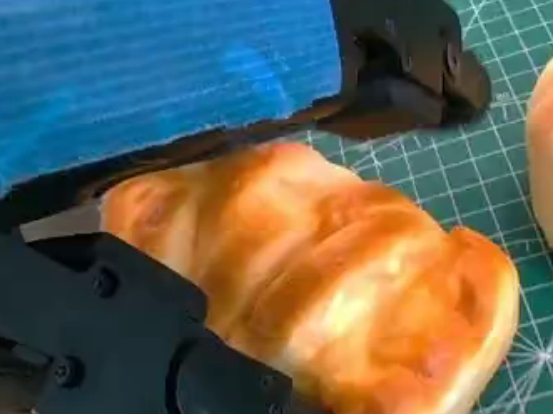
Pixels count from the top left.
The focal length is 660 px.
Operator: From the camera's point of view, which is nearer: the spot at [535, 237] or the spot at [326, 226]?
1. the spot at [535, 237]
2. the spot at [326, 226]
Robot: 2.
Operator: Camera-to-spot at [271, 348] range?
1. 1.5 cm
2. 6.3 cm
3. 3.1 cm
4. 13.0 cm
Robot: 4.
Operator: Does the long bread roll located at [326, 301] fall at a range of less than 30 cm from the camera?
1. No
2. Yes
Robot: 2.
